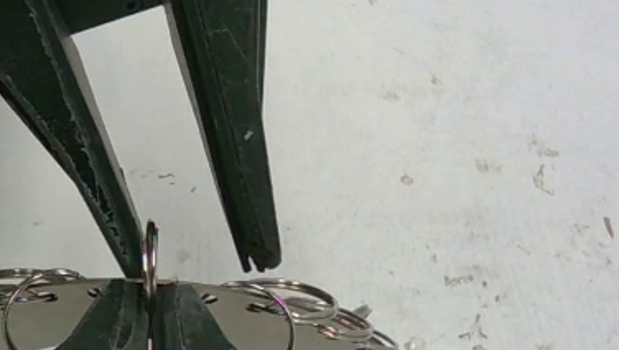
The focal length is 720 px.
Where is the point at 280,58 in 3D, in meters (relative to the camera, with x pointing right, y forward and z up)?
(-0.019, 0.440, 0.070)

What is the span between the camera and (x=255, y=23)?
14.0cm

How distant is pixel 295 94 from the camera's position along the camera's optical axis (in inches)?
16.81

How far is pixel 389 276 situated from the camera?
373mm

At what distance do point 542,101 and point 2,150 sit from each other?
31.7cm

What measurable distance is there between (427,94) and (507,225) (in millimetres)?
92

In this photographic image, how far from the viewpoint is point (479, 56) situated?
1.554 feet

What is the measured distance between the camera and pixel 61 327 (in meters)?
0.15

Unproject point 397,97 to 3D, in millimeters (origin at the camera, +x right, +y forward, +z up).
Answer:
(49, 442, 45)

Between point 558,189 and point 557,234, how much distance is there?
2.9 cm

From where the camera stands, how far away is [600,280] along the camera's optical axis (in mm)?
400

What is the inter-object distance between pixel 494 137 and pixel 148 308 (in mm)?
335

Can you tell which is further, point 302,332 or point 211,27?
point 302,332

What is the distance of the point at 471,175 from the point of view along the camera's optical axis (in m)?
0.42

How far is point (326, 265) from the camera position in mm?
369

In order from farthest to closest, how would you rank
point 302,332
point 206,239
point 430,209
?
point 430,209 → point 206,239 → point 302,332

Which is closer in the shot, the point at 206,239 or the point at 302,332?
the point at 302,332

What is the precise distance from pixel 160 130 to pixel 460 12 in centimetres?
21.8

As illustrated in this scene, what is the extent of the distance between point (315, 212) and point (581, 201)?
5.91 inches

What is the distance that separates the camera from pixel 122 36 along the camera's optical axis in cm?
42.3

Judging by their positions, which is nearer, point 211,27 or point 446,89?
point 211,27

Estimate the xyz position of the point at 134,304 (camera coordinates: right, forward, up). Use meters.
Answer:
(-0.031, 0.125, -0.023)

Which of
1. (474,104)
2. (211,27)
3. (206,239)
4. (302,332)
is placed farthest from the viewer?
(474,104)
